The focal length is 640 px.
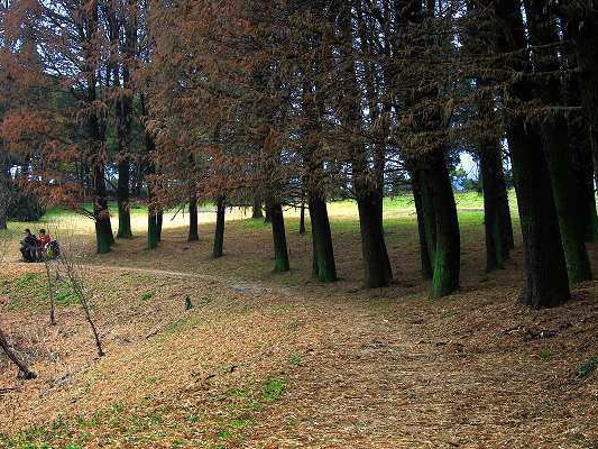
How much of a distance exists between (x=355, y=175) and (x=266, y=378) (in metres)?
5.37

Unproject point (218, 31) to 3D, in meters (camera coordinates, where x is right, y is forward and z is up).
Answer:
(-1.57, 12.46, 3.73)

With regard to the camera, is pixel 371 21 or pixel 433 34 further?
pixel 371 21

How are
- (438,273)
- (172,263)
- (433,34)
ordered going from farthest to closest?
(172,263) > (438,273) > (433,34)

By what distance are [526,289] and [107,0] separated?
859 inches

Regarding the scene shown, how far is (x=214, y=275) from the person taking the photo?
68.9ft

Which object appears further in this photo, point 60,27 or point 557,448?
point 60,27

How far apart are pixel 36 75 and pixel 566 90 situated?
2080cm

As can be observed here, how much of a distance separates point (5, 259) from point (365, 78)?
2116cm

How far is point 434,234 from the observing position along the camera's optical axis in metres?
14.6

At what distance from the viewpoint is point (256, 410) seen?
270 inches

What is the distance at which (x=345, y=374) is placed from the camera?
817 centimetres

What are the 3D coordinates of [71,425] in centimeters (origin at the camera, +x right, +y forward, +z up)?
(-260, 737, -230)

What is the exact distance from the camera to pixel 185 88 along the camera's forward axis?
15394 mm

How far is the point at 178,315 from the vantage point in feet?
53.2

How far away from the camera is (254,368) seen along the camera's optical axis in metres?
8.84

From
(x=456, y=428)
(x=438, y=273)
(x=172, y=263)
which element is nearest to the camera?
(x=456, y=428)

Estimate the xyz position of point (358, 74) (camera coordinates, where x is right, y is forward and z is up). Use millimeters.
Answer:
(912, 9804, 2297)

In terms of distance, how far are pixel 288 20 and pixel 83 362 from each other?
872 centimetres

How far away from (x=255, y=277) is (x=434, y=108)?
12.2 meters

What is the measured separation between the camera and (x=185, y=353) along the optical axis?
11598 mm

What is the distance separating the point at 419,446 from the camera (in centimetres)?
537

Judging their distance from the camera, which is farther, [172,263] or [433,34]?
[172,263]
